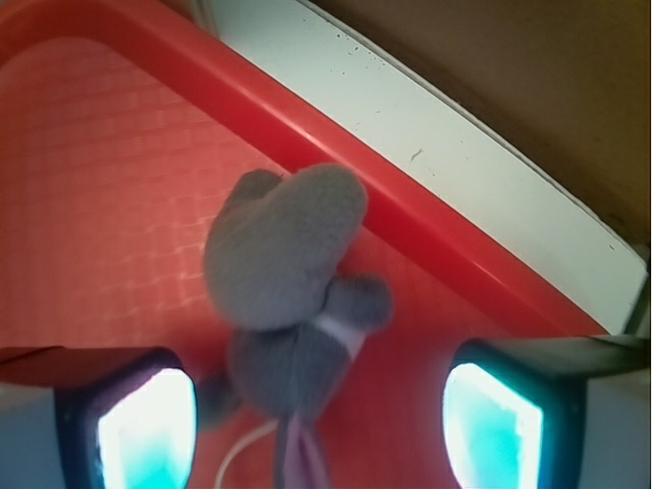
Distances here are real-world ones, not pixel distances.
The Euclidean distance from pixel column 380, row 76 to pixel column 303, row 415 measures 4.6 inches.
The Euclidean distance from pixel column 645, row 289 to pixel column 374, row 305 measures 5.5 inches.
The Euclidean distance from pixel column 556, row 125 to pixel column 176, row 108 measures 5.3 inches.
